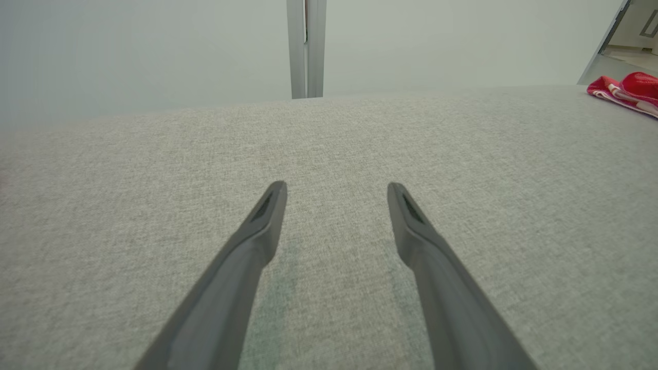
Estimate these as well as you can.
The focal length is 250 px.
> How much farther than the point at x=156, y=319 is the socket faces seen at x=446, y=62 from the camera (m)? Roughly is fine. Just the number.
no socket faces in this image
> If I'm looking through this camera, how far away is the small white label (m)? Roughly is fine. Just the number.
no small white label in view
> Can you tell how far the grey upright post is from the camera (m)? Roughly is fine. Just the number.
0.55
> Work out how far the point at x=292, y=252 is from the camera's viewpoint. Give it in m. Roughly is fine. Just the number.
0.12
